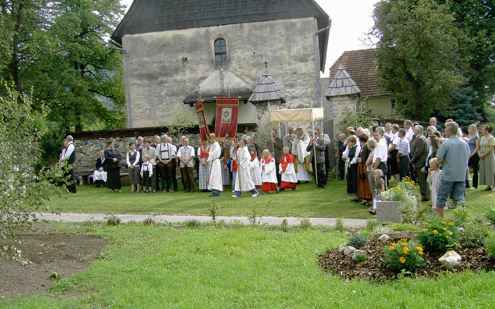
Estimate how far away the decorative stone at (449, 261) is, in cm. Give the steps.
Opposite edges: (443, 265), (458, 253)
Actual size ≈ 22.0 cm
Apparent size = √((458 − 443)² + (265 − 253)²) = 19 px
Focal length ≈ 450 px
Depth = focal length × actual size / apparent size = 450 × 22.0 / 19 = 521.1 cm
